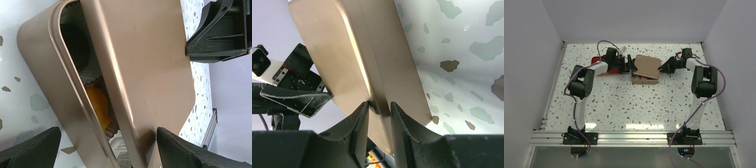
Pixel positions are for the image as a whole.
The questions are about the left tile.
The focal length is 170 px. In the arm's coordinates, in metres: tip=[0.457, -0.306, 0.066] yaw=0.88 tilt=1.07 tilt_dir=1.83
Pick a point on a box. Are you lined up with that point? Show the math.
Box: at (41, 54)
Where the gripper would land if it went straight down: (107, 129)
Offset right in the image ≈ -0.050 m
Offset up in the image ≈ 0.059 m
Image right, in the arm's axes = (cos(yaw), sin(yaw)) = (cos(0.88), sin(0.88)) = (0.637, 0.771)
Image up, in the arm's axes = (-sin(yaw), cos(yaw)) = (-0.771, 0.637)
Move = offset right × image right + offset up × image up = -0.050 × (0.637, 0.771) + 0.059 × (-0.771, 0.637) = (-0.077, -0.001) m
New position = tip + move = (0.457, -0.306) + (-0.077, -0.001) = (0.380, -0.307) m
Distance to move = √((-0.077)² + (-0.001)²) = 0.077 m
Lined up (within 0.02 m)? 0.077 ≥ 0.02, so no
